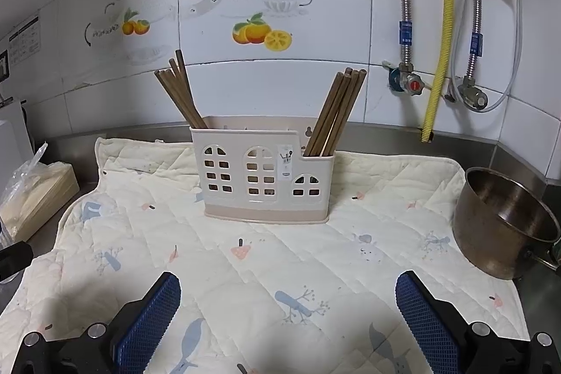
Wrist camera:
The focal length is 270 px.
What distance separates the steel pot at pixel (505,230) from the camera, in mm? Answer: 244 millimeters
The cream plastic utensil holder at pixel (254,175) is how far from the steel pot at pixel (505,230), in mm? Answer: 335 millimeters
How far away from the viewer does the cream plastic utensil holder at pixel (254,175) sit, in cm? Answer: 35.5 centimeters
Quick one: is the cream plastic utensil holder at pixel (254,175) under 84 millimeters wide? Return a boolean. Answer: false
